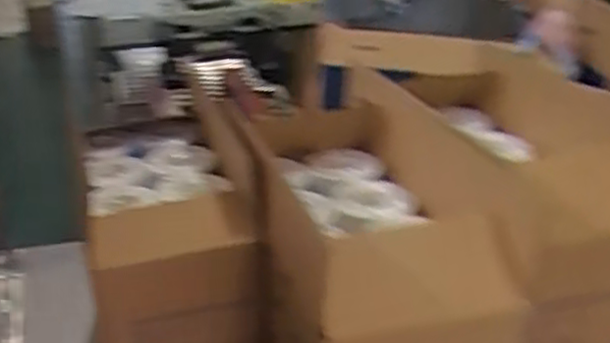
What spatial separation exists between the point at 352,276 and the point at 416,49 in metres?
0.724

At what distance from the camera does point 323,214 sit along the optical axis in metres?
0.897

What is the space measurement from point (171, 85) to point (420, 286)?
160.4 cm

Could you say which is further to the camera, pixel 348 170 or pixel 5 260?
pixel 5 260

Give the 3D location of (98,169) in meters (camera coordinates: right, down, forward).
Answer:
(-0.295, -0.005, 0.998)

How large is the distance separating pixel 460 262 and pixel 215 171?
1.265 ft

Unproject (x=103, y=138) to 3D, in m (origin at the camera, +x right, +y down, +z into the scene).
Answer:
(-0.303, -0.052, 1.054)

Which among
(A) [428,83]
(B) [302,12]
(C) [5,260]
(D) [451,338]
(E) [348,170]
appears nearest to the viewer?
(D) [451,338]

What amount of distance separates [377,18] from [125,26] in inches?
26.19

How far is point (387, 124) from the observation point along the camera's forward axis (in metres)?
1.006

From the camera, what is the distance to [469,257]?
725 millimetres

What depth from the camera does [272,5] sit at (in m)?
2.046

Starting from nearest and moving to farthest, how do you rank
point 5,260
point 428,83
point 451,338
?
point 451,338
point 428,83
point 5,260

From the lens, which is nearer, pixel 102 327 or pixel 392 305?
pixel 392 305

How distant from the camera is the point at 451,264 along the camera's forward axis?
2.390ft

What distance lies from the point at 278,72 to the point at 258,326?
64.02 inches

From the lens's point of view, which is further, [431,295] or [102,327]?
[102,327]

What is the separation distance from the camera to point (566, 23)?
141.1 centimetres

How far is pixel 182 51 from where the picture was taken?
2087 mm

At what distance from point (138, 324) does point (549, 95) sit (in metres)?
0.684

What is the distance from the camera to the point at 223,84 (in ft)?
8.775

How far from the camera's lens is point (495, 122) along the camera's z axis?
116.1 cm

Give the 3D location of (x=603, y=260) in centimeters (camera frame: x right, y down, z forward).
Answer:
(30.4, 9.7, 81.0)
